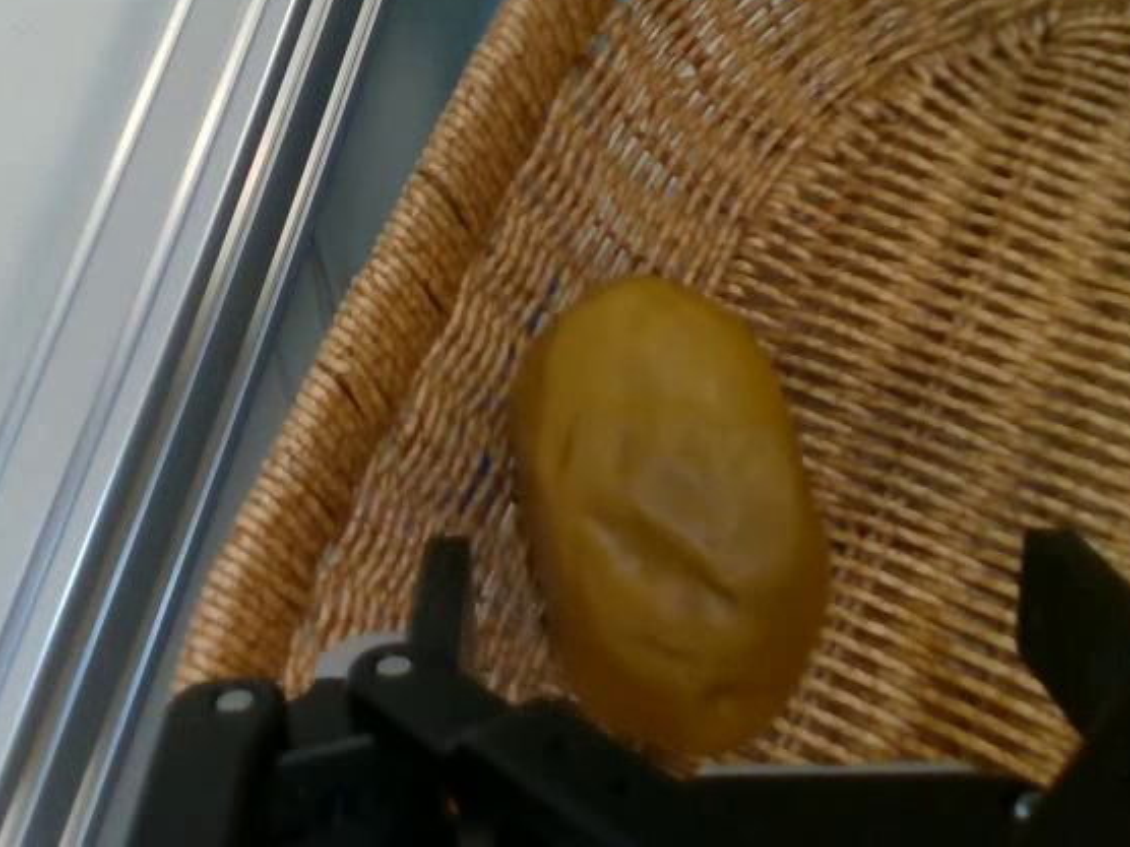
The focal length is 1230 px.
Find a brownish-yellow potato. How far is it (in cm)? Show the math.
Pixel: (673, 512)
Edge pixels: (599, 285), (735, 749)
Size in the image = sqrt((735 - 599)^2 + (749 - 285)^2) = 484 px
Real size ≈ 8.9 cm
Distance from the camera = focal length * real size / size in the image = 1230 * 8.9 / 484 = 22.6 cm
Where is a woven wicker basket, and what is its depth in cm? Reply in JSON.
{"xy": [917, 177], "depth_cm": 28.2}
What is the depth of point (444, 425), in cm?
25.7
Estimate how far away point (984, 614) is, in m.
0.244
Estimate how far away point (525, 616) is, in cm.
26.9
